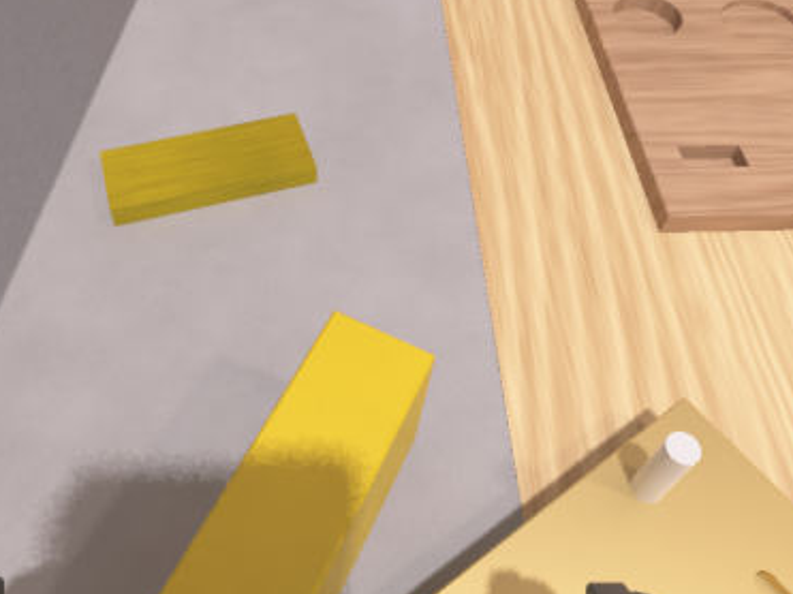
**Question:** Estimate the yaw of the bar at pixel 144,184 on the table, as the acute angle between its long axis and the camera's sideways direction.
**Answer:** 20 degrees

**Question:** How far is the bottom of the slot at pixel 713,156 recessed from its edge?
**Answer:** 0.6 centimetres

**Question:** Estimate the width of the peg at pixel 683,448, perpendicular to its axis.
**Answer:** 0.7 centimetres

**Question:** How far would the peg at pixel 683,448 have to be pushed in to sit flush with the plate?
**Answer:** 2.3 centimetres

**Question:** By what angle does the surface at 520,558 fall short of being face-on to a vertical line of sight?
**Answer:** 0 degrees

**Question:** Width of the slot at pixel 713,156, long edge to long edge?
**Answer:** 1.0 centimetres

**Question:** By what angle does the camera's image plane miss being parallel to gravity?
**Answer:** 57 degrees

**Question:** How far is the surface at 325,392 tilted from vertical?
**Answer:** 90 degrees

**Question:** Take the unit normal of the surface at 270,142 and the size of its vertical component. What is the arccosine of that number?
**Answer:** 0 degrees

